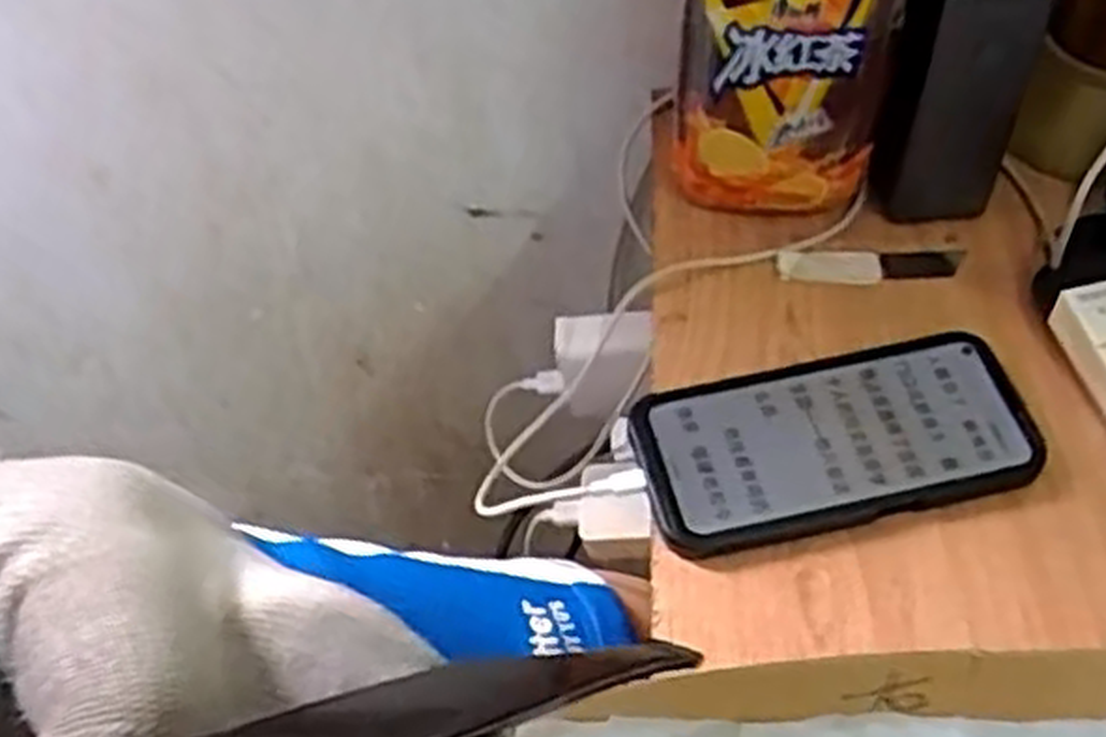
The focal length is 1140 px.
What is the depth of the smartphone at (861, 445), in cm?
49.1
